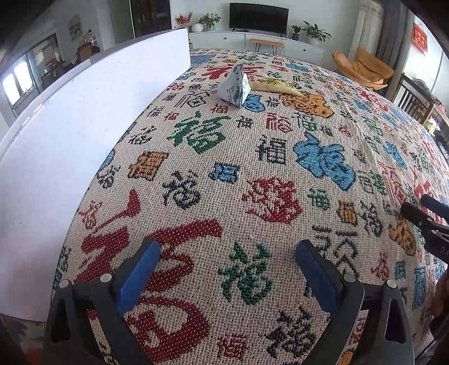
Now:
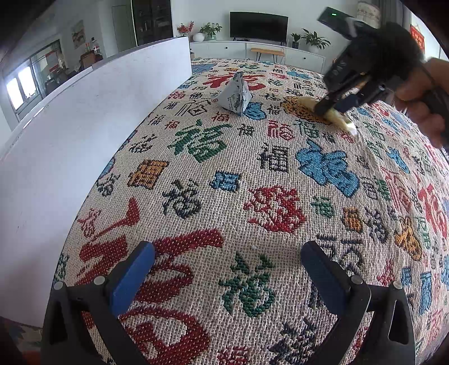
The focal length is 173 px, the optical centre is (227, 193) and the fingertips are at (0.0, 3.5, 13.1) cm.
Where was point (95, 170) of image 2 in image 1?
[96, 163]
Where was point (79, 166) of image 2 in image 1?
[79, 159]
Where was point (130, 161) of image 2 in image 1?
[130, 153]
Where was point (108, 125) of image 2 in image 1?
[107, 117]
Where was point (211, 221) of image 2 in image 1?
[210, 212]
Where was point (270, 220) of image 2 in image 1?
[267, 211]
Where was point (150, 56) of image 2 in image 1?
[149, 48]
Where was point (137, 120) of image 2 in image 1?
[136, 112]
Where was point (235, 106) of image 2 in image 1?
[234, 98]
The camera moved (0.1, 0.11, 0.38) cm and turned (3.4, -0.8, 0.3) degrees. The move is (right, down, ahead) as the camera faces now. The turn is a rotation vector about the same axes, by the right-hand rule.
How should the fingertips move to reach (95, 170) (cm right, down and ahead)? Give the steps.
In image 1: (96, 163)
Lens distortion: too large to triangulate
Depth: about 14.1 cm
Right of the camera: about -13.7 cm
Down from the camera: about -2.3 cm
From the fingertips = (right, down, depth) - fingertips = (-13.7, -2.3, 14.1) - (0.0, 3.5, 13.1) = (-13.7, -5.8, 1.0) cm
Between the fingers? no
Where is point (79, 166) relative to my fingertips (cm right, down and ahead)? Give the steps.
In image 1: (79, 159)
Lens distortion: too large to triangulate
Depth: about 11.7 cm
Right of the camera: about -13.9 cm
Down from the camera: about -2.5 cm
From the fingertips = (right, down, depth) - fingertips = (-13.9, -2.5, 11.7) - (0.0, 3.5, 13.1) = (-13.9, -6.0, -1.4) cm
Between the fingers? no
